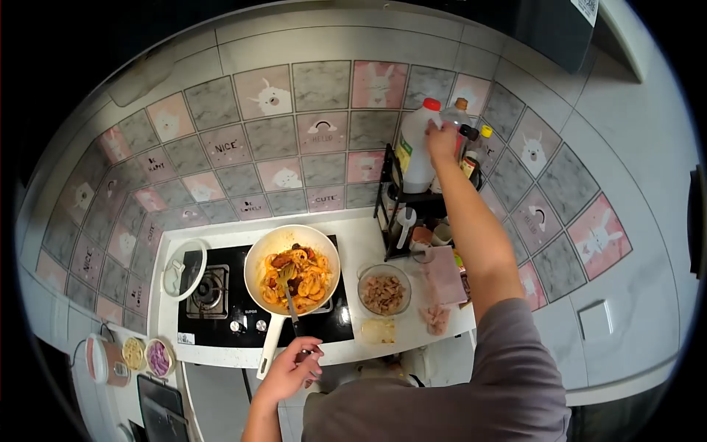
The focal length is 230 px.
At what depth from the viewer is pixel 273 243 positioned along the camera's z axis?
743mm

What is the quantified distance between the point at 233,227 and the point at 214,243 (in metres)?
0.13

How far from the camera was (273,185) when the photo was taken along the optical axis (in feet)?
2.44

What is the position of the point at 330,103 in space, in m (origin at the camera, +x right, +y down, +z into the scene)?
(-0.080, -0.312, 0.537)

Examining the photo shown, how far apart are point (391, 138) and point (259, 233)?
0.63 m

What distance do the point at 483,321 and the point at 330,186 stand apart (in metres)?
0.67

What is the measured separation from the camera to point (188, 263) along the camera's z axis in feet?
2.51

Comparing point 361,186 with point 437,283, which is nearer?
point 437,283

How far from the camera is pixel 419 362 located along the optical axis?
3.474ft

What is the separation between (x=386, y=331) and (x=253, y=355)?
0.48 metres

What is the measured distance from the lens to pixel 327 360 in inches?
25.02

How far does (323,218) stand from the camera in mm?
918

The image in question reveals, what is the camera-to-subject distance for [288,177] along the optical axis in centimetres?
72.7

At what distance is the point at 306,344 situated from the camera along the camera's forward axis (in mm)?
363

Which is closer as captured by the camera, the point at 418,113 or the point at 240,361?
the point at 418,113

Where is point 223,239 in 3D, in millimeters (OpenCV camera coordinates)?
(-594, 78, 848)

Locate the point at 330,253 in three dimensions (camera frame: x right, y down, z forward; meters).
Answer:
(-0.105, 0.108, 0.759)

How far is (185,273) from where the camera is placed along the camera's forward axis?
75.1cm

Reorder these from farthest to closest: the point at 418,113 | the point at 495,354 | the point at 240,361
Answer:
the point at 240,361
the point at 418,113
the point at 495,354

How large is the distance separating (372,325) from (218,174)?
28.71 inches

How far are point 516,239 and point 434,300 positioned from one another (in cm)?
38.7

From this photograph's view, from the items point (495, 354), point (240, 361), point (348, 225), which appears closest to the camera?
point (495, 354)

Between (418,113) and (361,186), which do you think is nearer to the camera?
(418,113)
